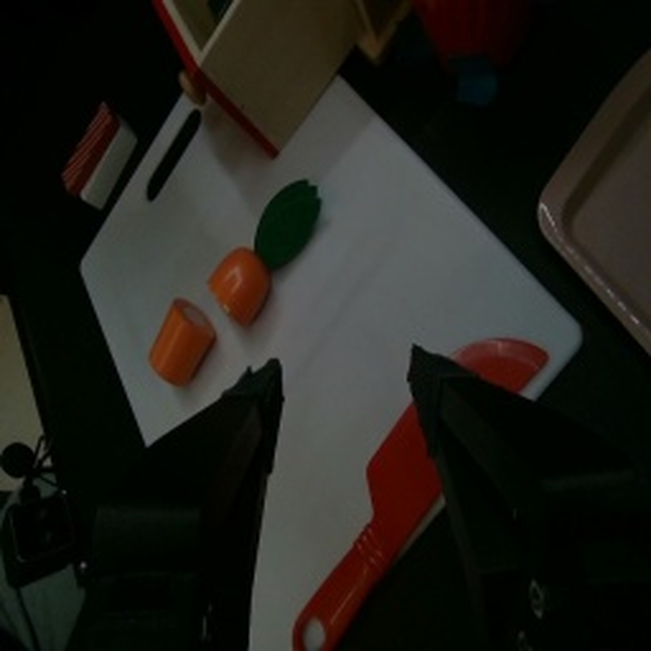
The estimated depth of point x=626, y=280 from the camera is 22 centimetres.
The estimated depth of point x=408, y=44 from the camera is 30 centimetres.
The estimated depth of point x=148, y=217 from the camera is 39 centimetres.
The estimated depth of point x=296, y=26 from the camera is 27 centimetres.
The estimated depth of point x=342, y=336 from the camera is 28 centimetres.
